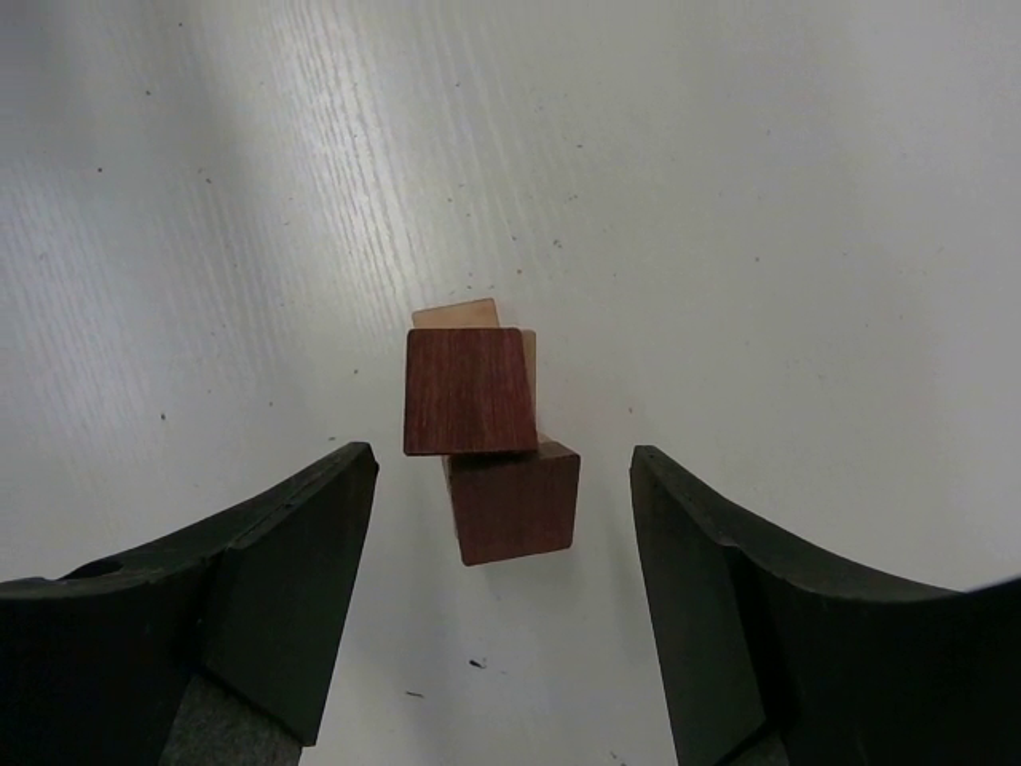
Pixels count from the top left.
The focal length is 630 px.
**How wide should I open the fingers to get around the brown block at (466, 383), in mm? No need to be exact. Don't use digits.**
twenty-nine millimetres

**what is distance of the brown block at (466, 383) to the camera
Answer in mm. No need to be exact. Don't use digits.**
one hundred fifty-one millimetres

